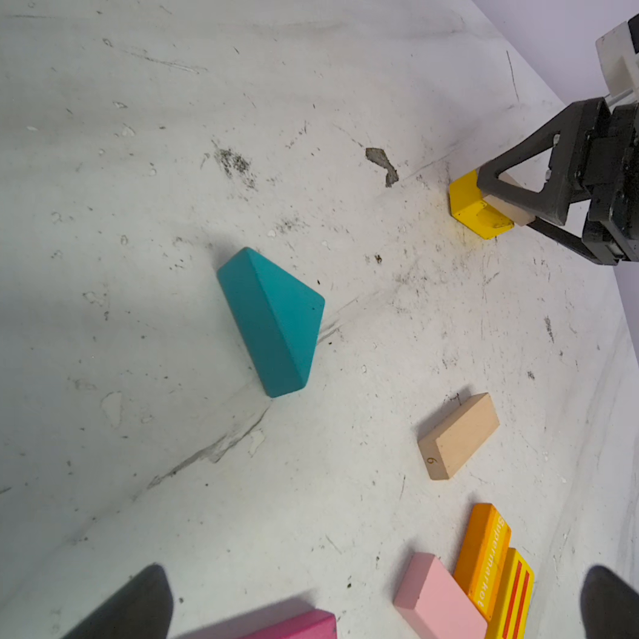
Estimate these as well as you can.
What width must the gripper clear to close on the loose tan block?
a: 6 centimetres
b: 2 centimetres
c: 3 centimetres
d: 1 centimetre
c
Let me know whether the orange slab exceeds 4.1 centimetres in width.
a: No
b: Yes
a
